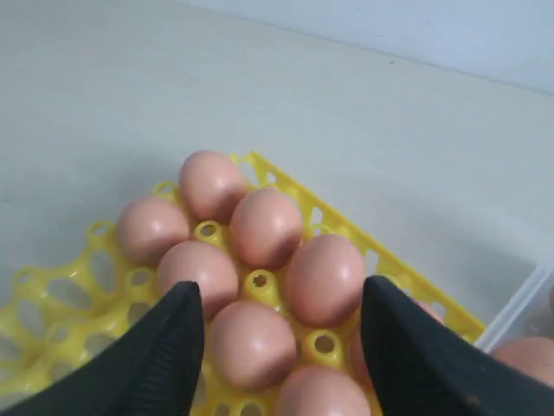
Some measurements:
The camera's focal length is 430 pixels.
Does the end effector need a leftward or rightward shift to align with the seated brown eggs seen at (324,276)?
right
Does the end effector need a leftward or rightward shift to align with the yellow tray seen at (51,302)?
left
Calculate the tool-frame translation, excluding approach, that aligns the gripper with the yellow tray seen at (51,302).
left 12.7 cm / down 7.1 cm
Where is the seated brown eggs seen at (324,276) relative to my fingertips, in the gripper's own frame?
right 2.3 cm / down 3.9 cm / forward 8.0 cm
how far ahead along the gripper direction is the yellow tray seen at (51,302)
around 10.7 cm
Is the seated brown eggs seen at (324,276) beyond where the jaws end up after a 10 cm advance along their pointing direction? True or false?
false
